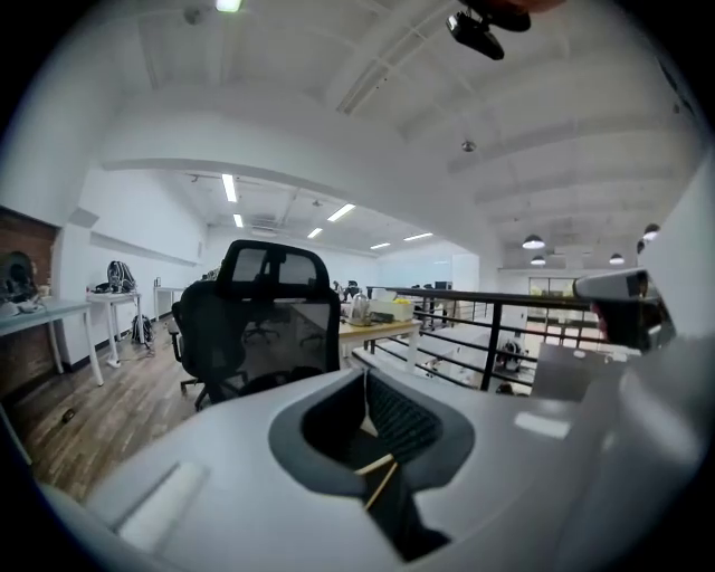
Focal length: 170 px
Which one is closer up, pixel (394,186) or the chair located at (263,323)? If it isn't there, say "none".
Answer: The chair located at (263,323)
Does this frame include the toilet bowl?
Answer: No
